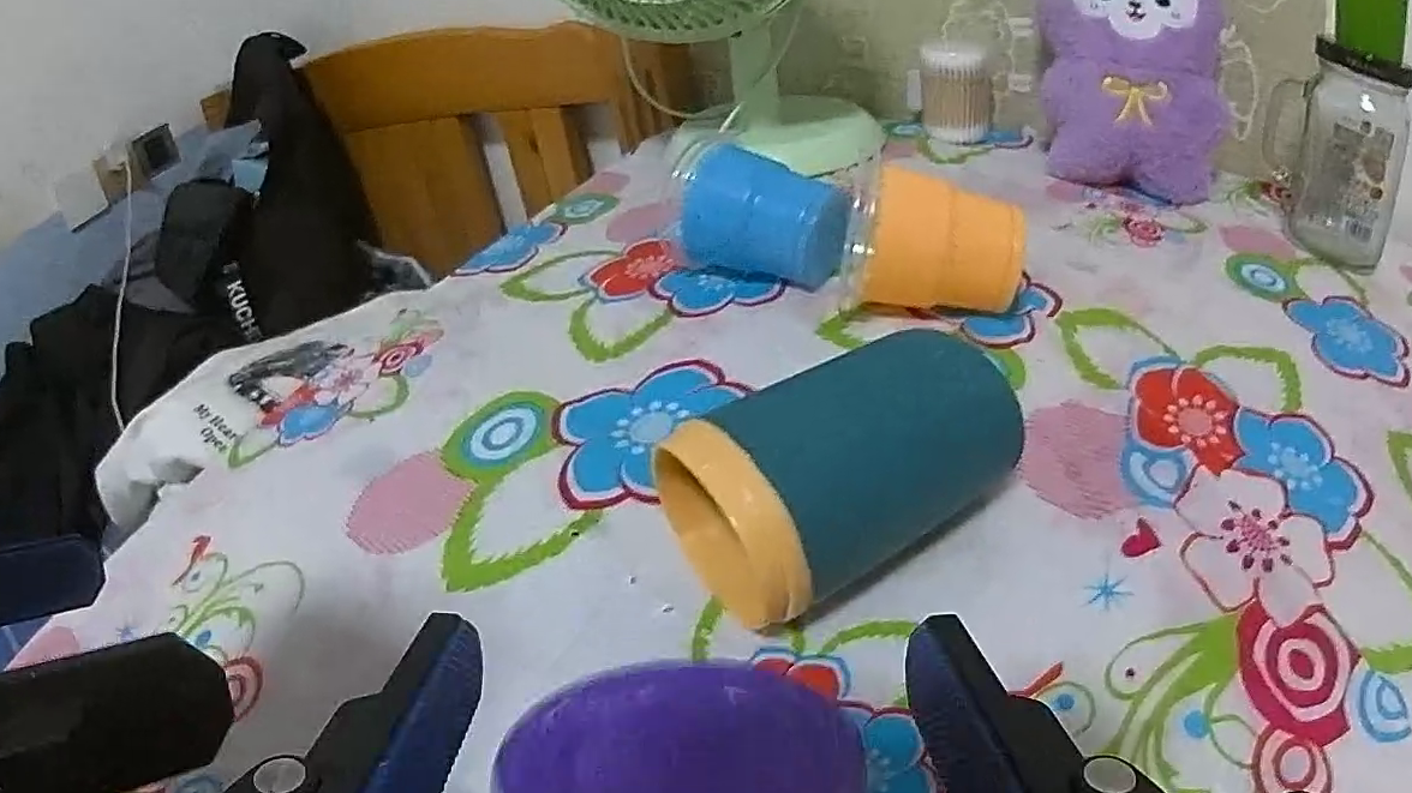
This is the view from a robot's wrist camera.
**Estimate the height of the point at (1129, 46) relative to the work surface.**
4.1 inches

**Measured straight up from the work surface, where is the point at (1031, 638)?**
0.0 inches

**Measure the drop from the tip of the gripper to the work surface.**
3.0 inches

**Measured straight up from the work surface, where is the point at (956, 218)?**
2.1 inches

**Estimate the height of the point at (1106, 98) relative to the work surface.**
2.6 inches

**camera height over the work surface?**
7.4 inches

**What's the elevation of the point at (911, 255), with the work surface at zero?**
1.5 inches

